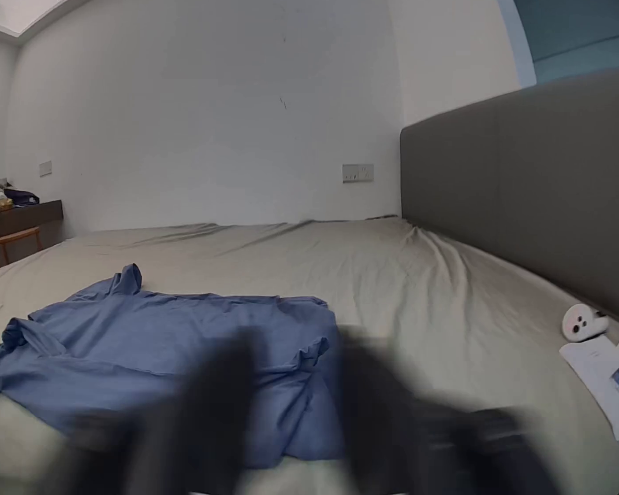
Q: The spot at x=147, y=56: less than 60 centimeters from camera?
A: no
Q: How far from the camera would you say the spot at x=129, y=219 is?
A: about 127 centimeters
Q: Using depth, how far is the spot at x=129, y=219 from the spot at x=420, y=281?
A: about 155 centimeters
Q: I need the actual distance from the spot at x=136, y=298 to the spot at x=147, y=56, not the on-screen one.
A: about 146 centimeters
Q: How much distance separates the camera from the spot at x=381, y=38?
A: about 109 centimeters
